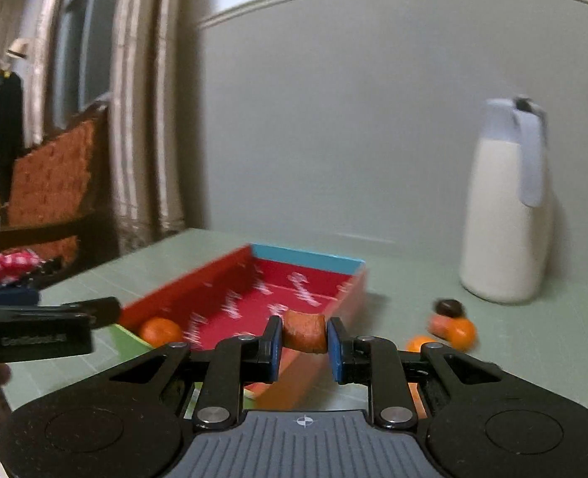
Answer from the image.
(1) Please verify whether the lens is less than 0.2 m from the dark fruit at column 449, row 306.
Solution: no
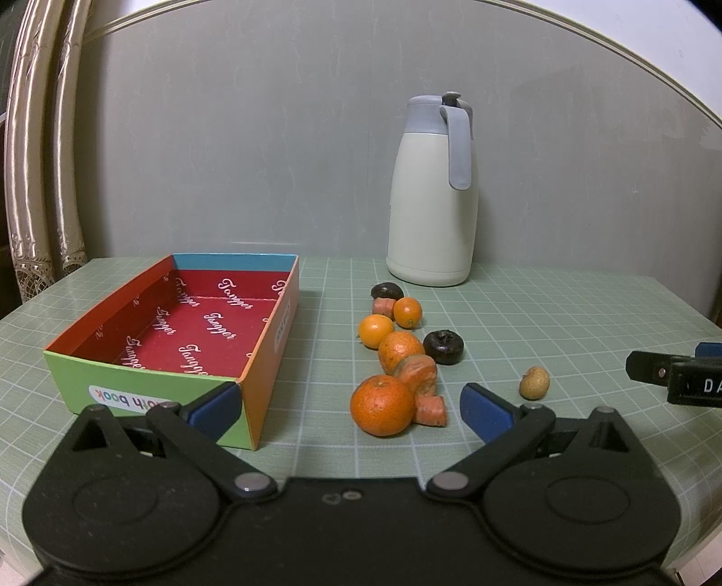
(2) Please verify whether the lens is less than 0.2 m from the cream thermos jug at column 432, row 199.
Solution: no
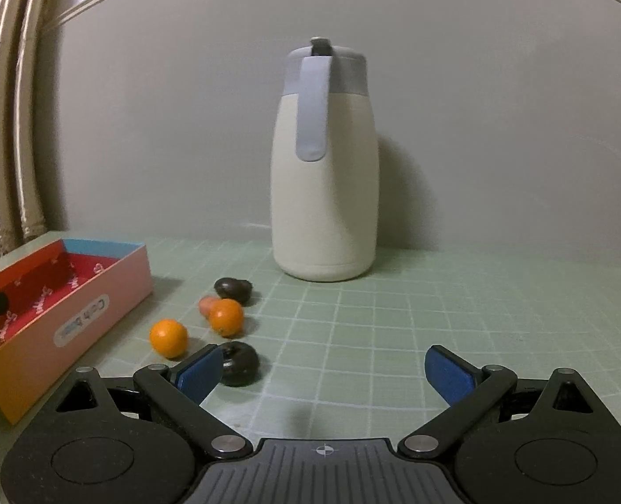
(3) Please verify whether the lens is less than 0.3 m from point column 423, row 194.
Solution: no
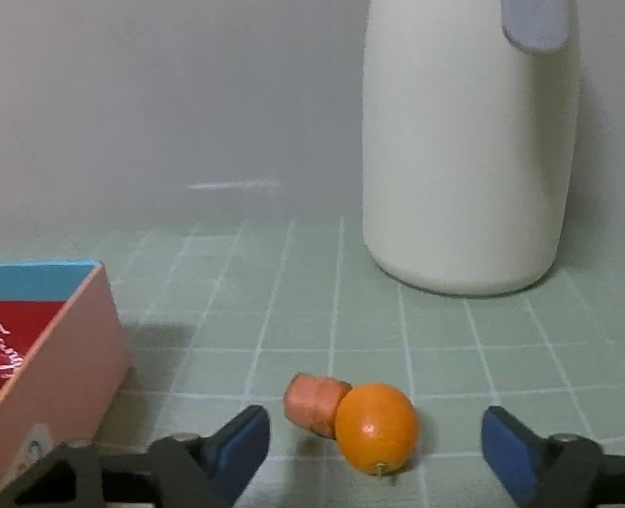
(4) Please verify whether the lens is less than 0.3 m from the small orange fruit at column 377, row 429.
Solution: yes
